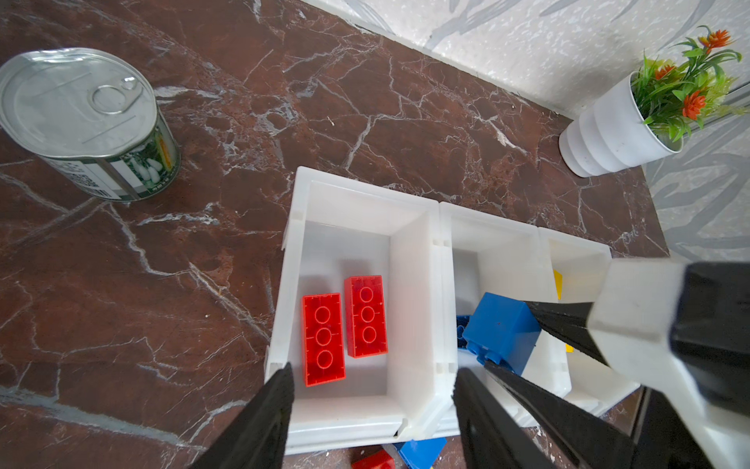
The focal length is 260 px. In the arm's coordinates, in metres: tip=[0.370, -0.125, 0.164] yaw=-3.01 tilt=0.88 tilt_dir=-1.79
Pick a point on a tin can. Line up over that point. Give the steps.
Tin can: at (81, 121)
Spot straight below the gripper: (307, 358)
Error right in the picture ≈ -0.154 m
Error up in the picture ≈ 0.132 m
Picture right, in the arm's axes = (cos(yaw), sin(yaw)) = (cos(-3.01), sin(-3.01)) = (-0.991, -0.131)
Picture up, in the arm's axes = (-sin(yaw), cos(yaw)) = (0.131, -0.991)
Move = error right × picture right + error up × picture up = -0.154 × (-0.991, -0.131) + 0.132 × (0.131, -0.991) = (0.170, -0.111) m
Goal = tip + move = (0.370, -0.125) + (0.170, -0.111) = (0.540, -0.236) m
Length of the move = √(0.170² + (-0.111)²) = 0.203 m
Lined up before the move (within 0.02 m)? 0.203 ≥ 0.02, so no
